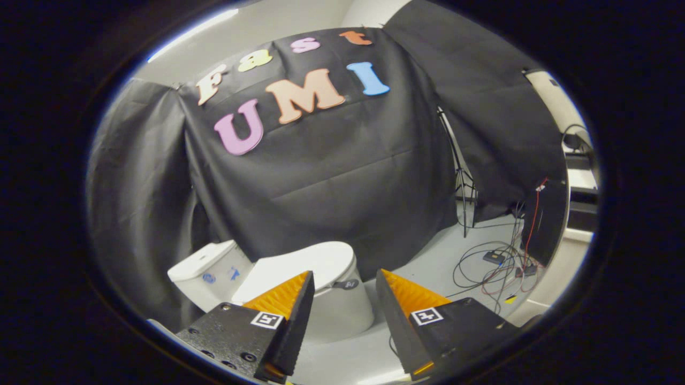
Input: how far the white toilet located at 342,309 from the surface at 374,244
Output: About 22.4 inches
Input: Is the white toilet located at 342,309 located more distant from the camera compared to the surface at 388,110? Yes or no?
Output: No
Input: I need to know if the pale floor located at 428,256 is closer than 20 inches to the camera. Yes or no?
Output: No
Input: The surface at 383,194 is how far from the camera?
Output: About 32.5 inches
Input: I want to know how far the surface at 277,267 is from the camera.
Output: About 17.6 inches
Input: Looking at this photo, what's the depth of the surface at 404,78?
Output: About 29.6 inches
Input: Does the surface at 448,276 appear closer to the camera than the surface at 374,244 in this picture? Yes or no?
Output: Yes
